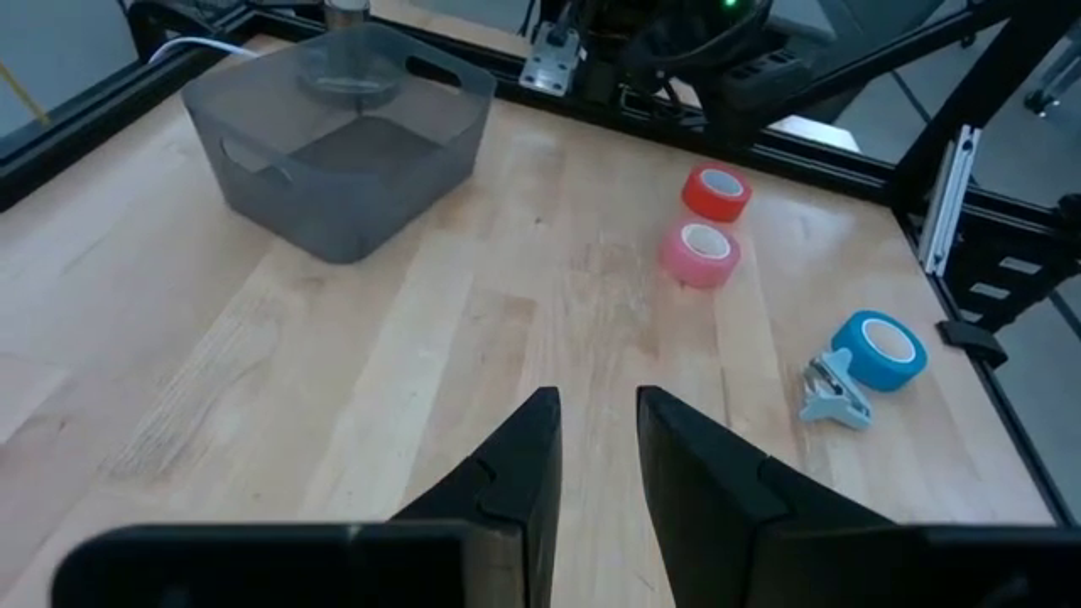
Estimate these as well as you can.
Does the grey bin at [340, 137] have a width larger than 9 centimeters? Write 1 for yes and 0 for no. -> 1
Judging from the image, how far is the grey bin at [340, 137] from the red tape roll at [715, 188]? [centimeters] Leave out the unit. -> 33.8
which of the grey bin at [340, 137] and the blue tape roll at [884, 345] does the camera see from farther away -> grey bin
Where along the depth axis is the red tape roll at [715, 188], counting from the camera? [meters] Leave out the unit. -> 0.504
